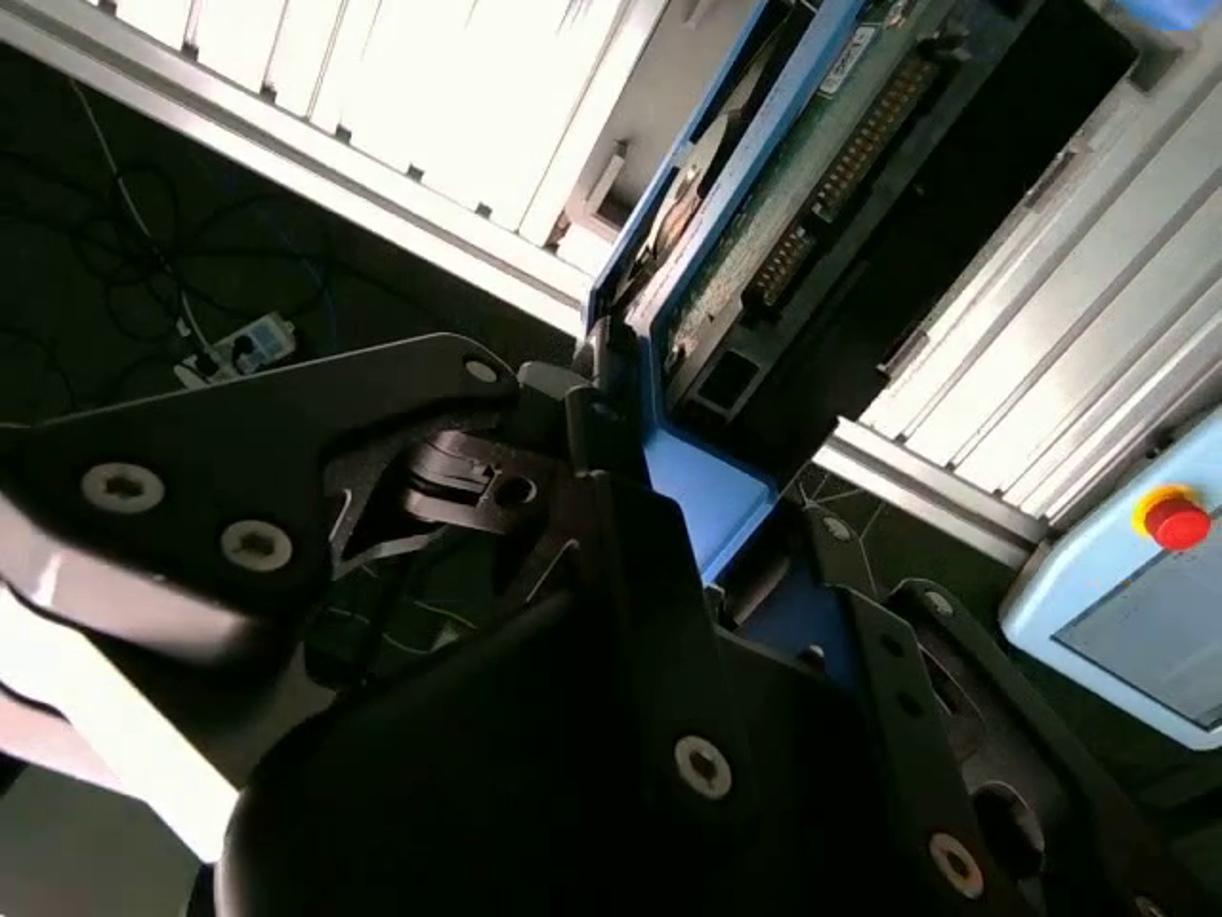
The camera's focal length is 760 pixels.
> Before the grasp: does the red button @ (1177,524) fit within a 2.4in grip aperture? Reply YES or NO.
YES
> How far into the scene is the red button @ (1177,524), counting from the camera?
It's about 42.1cm away.
